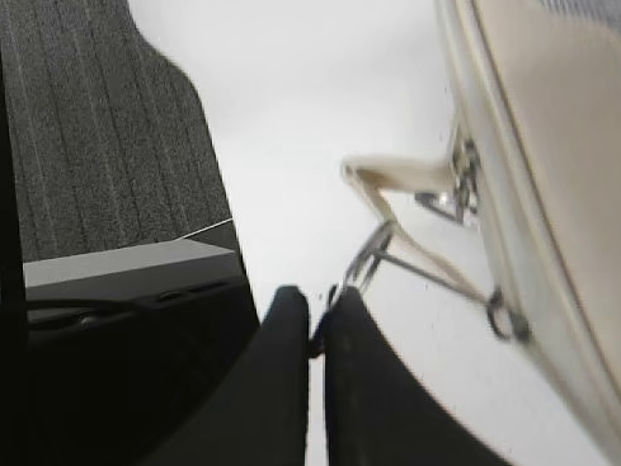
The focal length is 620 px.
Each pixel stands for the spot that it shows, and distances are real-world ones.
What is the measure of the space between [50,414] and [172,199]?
0.713 meters

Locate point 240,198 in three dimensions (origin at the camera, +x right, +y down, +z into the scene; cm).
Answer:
(-3.5, -1.7, 30.9)

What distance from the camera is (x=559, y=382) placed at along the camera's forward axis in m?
0.135

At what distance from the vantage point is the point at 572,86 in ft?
0.431

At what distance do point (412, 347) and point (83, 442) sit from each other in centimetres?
32.3

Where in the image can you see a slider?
(503, 312)

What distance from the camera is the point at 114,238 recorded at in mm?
1186

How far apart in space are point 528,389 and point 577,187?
146mm

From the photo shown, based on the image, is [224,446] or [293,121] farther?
[293,121]

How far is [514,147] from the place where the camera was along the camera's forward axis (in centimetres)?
13.3

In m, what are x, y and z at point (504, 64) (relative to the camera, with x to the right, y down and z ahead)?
(0.043, -0.038, 0.137)

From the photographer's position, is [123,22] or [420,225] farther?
[123,22]

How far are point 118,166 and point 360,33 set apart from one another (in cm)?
99.0

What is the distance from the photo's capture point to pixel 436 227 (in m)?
0.273

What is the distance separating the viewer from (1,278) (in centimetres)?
47.3

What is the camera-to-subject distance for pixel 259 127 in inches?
12.26

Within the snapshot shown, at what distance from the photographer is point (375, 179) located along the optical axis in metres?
0.277

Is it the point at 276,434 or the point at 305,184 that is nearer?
the point at 276,434
